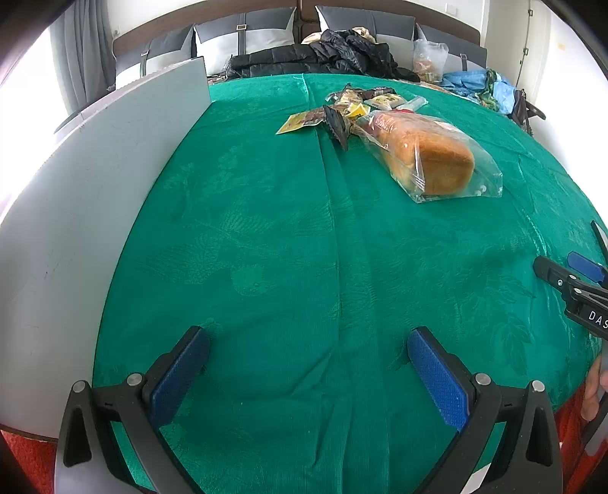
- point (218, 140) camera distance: 230 mm
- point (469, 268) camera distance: 132 mm
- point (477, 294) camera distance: 121 mm
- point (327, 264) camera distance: 134 mm
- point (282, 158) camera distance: 199 mm
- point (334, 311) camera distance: 118 mm
